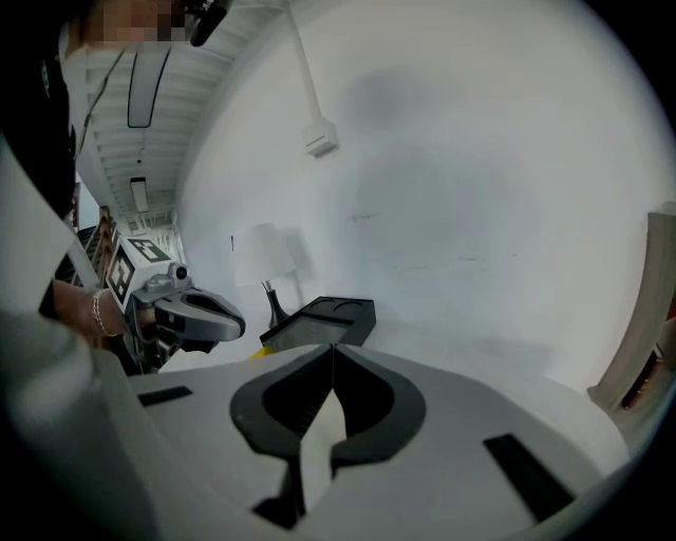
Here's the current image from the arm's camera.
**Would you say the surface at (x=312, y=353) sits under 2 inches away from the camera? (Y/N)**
N

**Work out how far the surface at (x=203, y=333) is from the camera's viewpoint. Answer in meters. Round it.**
0.13 meters from the camera.

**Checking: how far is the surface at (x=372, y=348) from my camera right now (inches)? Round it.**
Depth: 14 inches.

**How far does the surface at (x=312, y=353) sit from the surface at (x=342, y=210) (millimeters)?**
Estimated: 418 millimeters.

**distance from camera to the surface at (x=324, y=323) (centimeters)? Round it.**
Somewhere near 41 centimeters.

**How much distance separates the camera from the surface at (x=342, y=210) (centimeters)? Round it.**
Roughly 45 centimeters from the viewpoint.

